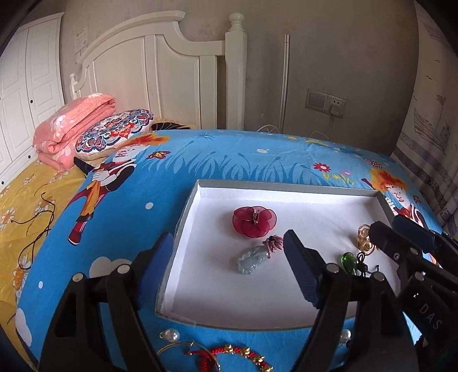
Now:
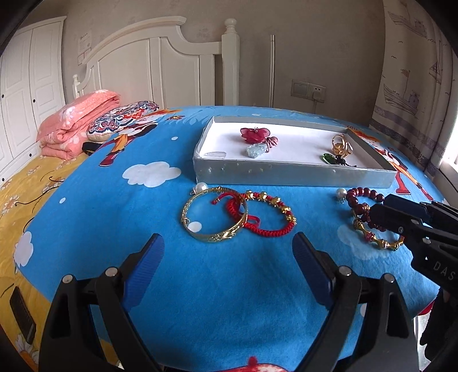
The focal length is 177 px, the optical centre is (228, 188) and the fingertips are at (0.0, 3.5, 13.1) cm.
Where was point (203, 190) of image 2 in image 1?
[175, 341]
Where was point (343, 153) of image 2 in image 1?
[368, 249]
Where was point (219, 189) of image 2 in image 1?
[192, 345]
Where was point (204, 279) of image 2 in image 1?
out of view
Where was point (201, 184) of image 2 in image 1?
[172, 332]
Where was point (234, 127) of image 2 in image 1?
[226, 200]
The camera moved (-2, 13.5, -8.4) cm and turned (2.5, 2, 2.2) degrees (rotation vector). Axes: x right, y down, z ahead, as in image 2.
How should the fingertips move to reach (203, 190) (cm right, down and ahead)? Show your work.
Same point in image 1: (175, 341)
Lens distortion: too large to triangulate
Depth by eye ≈ 18.0 cm
Right of the camera = (x - centre x) · depth / focal length = (203 - 228) · 18.0 / 177 = -2.5 cm
Down from the camera = (y - centre y) · depth / focal length = (190 - 188) · 18.0 / 177 = 0.2 cm
Offset = (right, down, depth) - fingertips = (-2.5, 0.2, 18.0) - (0.0, 3.5, 13.1) = (-2.5, -3.3, 4.9) cm
Would closing now pinch that exact spot? no
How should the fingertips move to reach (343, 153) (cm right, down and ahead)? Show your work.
Same point in image 1: (368, 249)
Lens distortion: too large to triangulate
Depth by eye ≈ 25.2 cm
Right of the camera ≈ 19.7 cm
Down from the camera ≈ -6.0 cm
Offset = (right, down, depth) - fingertips = (19.7, -6.0, 25.2) - (0.0, 3.5, 13.1) = (19.7, -9.5, 12.1) cm
Would closing now pinch that exact spot? no
